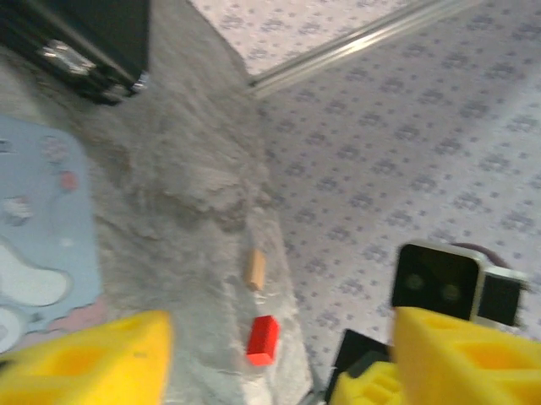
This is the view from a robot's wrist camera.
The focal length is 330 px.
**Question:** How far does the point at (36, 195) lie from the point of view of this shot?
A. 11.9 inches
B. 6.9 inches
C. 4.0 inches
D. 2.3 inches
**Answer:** B

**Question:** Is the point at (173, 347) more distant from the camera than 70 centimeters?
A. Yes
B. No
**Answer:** B

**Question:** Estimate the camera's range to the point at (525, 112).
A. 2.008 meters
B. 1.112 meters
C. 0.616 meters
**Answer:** C

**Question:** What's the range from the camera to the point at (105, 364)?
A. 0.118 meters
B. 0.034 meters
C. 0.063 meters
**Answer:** C

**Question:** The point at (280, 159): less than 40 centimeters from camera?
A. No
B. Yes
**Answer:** A

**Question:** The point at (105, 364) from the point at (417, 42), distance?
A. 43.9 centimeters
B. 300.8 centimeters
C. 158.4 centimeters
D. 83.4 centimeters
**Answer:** D

